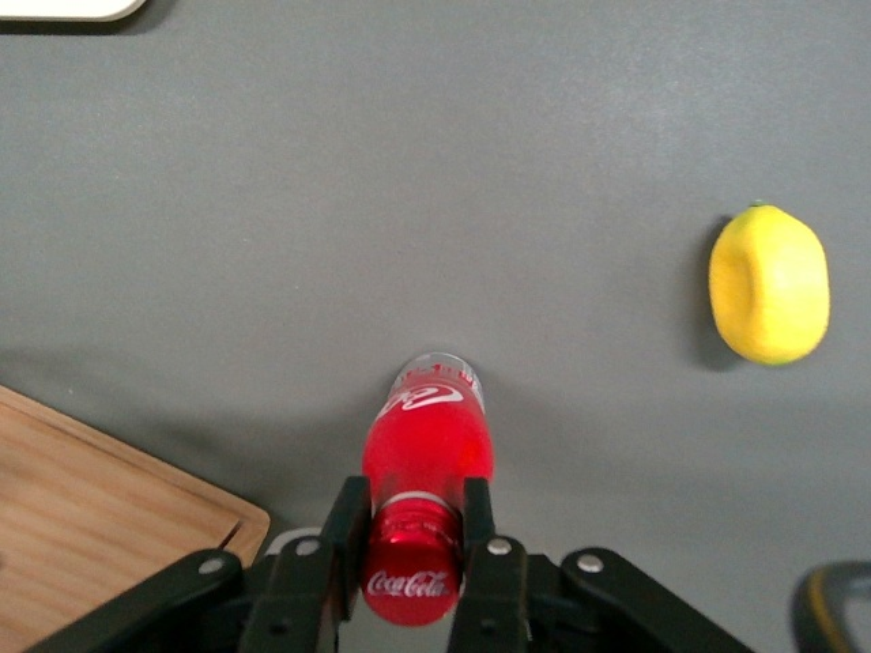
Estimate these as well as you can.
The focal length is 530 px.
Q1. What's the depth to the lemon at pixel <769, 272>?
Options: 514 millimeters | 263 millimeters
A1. 263 millimeters

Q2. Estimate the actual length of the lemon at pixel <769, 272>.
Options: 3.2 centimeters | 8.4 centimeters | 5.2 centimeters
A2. 8.4 centimeters

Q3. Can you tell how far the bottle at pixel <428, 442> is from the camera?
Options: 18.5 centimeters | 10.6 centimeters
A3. 18.5 centimeters

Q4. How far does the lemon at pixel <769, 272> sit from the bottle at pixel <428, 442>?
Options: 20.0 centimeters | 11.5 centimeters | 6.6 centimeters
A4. 20.0 centimeters

